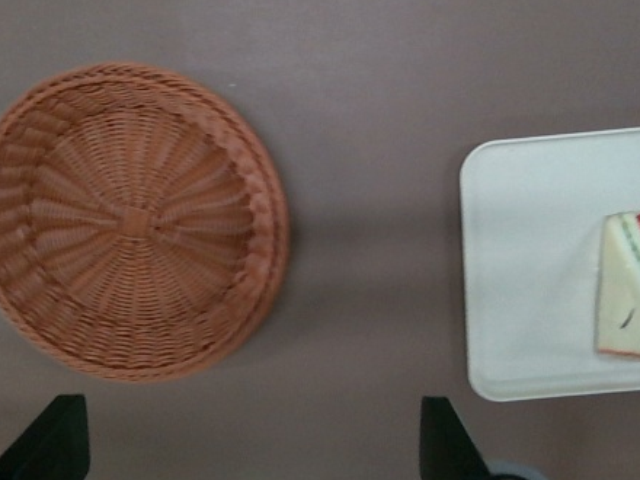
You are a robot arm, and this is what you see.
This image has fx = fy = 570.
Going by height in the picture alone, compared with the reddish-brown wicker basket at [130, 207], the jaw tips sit lower.
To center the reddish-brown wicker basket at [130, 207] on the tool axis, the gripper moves 15cm to the left and 0cm up.
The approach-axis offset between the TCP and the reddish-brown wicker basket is 39cm.
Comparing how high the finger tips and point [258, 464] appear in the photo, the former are higher.
